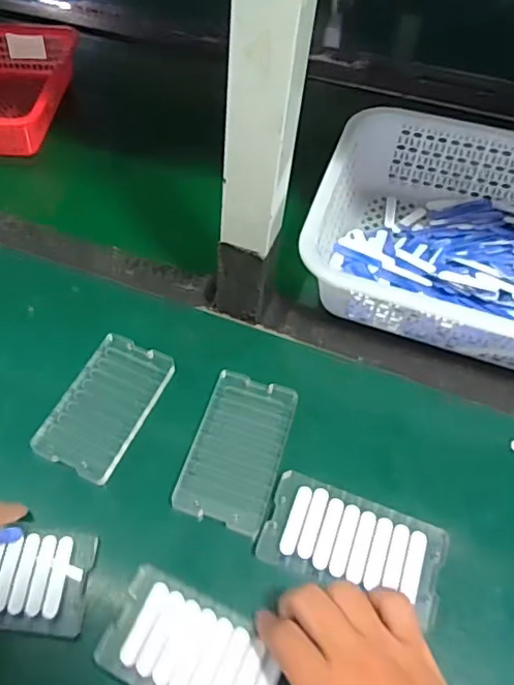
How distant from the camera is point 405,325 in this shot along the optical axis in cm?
52.7

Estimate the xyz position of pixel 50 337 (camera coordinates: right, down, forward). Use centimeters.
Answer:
(-19.3, -0.5, 51.9)

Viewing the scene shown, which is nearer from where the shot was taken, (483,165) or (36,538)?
(36,538)

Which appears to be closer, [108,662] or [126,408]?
[108,662]

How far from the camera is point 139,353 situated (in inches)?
19.69

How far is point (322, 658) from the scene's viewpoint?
33.3cm

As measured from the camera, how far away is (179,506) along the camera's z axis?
17.13 inches

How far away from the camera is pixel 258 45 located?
33.4 centimetres

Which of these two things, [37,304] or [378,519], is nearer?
[378,519]

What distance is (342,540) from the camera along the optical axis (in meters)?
0.426

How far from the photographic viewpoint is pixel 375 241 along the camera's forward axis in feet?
2.006

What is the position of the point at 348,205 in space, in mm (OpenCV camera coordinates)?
(93, -147, 620)

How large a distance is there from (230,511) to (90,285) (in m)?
0.260

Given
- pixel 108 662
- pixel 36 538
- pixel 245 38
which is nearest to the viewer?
pixel 245 38

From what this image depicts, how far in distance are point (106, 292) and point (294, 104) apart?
0.263 meters

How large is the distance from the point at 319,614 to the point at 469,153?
49.0 cm

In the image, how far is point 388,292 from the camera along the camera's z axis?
49.9 centimetres

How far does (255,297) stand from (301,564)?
0.715ft

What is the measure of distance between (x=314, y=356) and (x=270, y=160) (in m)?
0.198

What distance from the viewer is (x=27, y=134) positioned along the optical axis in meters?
0.648

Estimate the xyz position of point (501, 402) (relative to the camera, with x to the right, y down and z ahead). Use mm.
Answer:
(202, 49, 516)

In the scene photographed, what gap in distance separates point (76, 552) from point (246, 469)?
137 mm

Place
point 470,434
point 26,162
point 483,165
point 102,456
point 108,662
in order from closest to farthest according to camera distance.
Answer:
1. point 108,662
2. point 102,456
3. point 470,434
4. point 483,165
5. point 26,162
